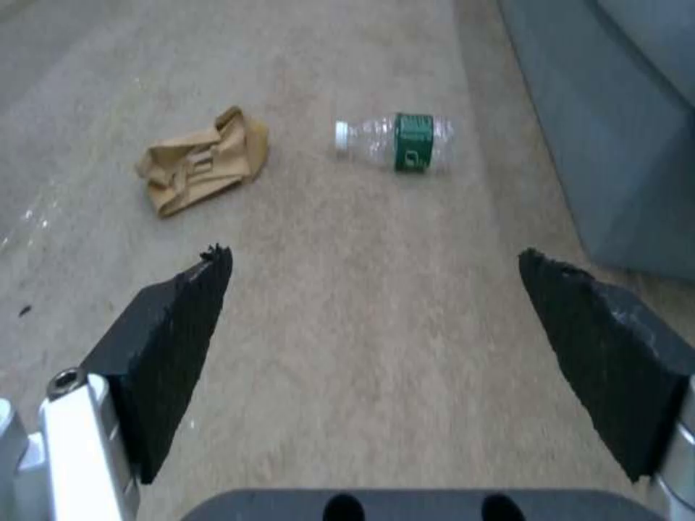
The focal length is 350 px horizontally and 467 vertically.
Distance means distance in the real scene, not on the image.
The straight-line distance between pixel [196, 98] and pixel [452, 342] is 51.5 centimeters.
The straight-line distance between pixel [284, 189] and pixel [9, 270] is 32.2 centimeters.
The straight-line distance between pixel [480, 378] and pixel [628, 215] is 23.4 centimeters.
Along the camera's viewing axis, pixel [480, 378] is 36.9 centimeters out.
